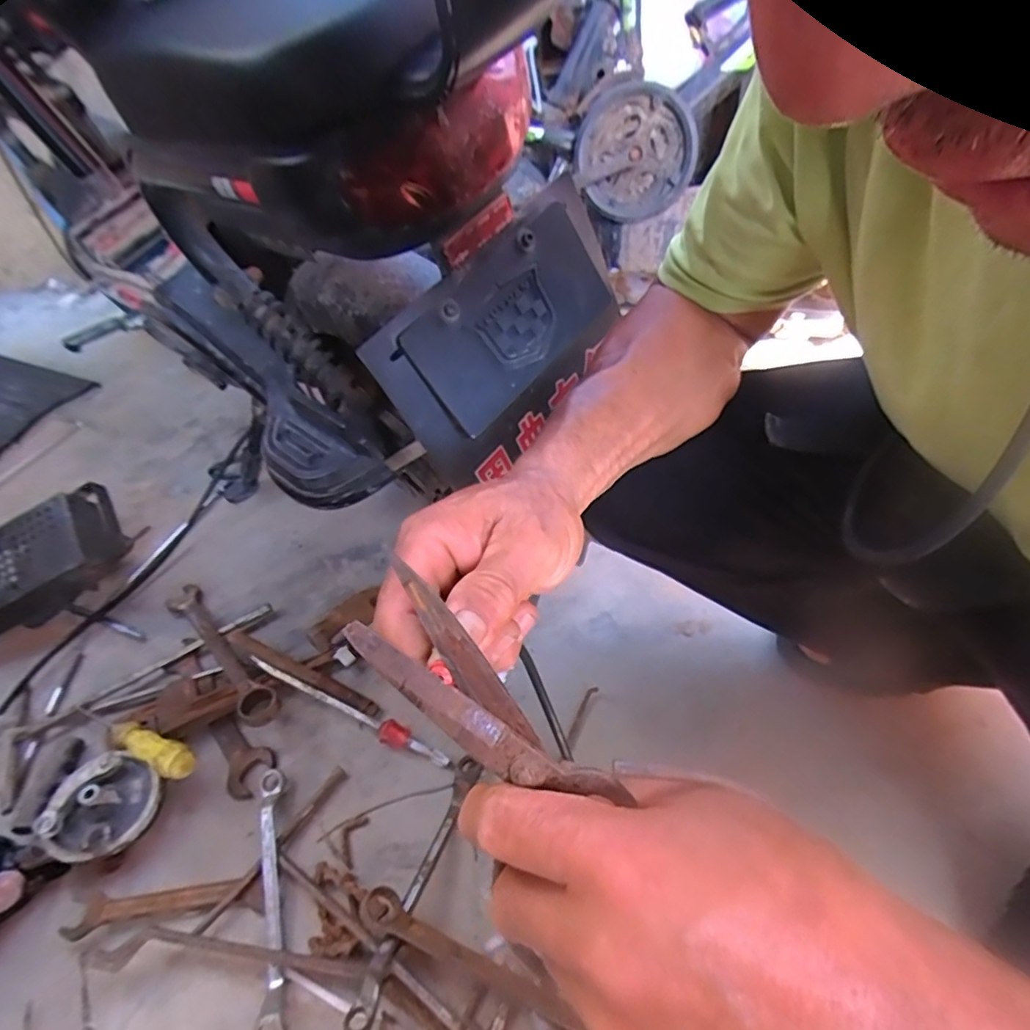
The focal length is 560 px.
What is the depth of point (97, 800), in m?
0.54
